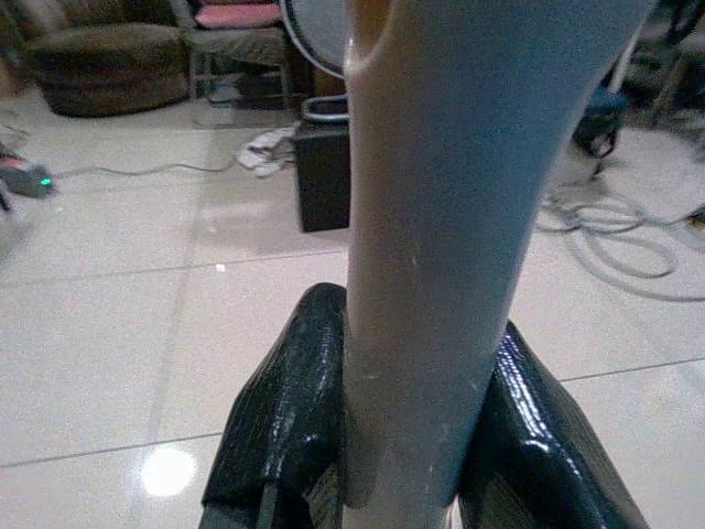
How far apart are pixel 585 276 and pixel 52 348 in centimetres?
123.8

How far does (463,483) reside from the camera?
0.068 m

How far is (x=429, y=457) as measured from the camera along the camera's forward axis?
2.52 inches

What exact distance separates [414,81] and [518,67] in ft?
0.047

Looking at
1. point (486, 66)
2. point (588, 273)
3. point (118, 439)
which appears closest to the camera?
point (486, 66)

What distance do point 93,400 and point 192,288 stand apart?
13.02 inches

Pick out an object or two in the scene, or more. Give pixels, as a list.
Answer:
- pale broom handle (441, 220)

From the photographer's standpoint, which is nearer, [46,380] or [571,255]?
[46,380]

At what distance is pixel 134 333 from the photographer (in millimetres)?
970

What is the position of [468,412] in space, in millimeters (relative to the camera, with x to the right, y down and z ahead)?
(15, 20, 61)

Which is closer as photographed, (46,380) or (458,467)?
(458,467)

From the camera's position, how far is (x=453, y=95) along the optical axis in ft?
0.208

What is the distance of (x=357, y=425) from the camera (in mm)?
61

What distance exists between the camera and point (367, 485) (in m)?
0.069

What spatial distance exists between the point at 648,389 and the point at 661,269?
0.421 meters

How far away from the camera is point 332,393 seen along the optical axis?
2.27 inches

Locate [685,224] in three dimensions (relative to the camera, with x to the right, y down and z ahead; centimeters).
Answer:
(96.8, -11.7, 130.7)

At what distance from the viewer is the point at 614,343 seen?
0.947 metres
